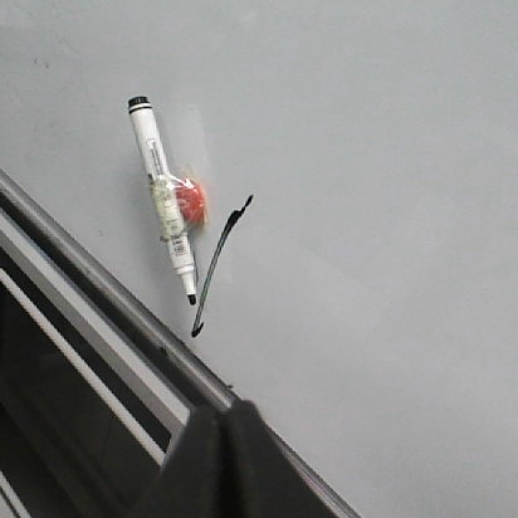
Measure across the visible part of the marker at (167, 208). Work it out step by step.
Real size ≈ 13.4 cm
Opposite edges: (137, 97), (194, 303)
Size in the image = √((194 − 137)² + (303 − 97)²) = 214 px
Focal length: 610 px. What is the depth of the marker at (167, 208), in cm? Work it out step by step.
Distance = focal length × real size ÷ size in the image = 610 × 13.4 ÷ 214 = 38.2 cm
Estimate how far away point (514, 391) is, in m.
0.27
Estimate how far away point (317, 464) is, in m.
0.37
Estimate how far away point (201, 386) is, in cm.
42.5
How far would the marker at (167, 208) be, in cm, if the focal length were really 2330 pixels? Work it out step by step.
Distance = focal length × real size ÷ size in the image = 2330 × 13.4 ÷ 214 = 145.9 cm
